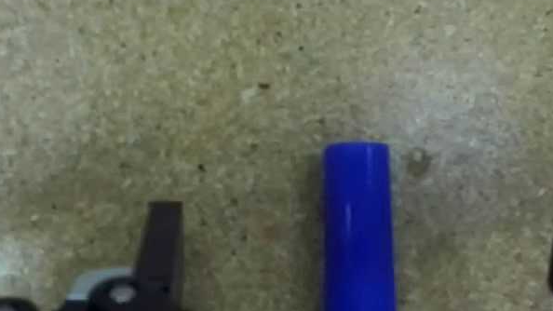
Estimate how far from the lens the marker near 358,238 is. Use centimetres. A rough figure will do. 17
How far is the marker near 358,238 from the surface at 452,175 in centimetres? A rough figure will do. 4
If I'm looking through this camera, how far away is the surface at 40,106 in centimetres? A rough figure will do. 17
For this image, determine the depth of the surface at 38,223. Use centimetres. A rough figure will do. 16
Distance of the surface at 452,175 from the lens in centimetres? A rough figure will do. 19
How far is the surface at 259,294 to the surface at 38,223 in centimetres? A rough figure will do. 6
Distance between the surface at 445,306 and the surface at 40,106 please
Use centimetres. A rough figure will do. 12
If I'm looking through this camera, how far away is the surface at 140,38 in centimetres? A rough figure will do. 17
